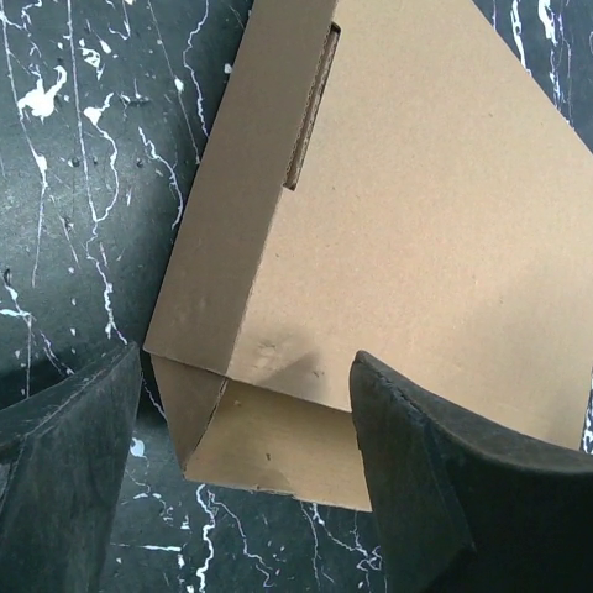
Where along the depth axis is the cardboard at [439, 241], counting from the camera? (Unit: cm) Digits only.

19.6

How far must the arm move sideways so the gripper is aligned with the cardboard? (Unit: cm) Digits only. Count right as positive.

+7.9

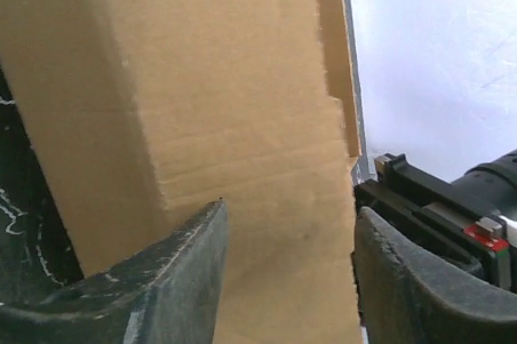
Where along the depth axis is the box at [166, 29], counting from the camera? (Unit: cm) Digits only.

13.2

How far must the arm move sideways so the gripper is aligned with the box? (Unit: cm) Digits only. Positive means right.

-3.6

